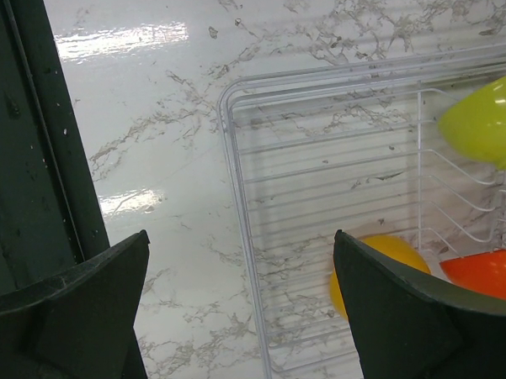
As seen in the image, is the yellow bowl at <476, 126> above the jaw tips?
Yes.
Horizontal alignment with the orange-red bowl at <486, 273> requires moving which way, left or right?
Hmm, right.
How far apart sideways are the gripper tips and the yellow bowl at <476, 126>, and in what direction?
20.0 cm right, roughly.
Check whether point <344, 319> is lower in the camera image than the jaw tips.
Yes.
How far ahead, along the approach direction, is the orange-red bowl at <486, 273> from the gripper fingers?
About 5.8 cm along the axis.
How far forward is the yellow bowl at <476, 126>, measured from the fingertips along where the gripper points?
14.2 cm forward.
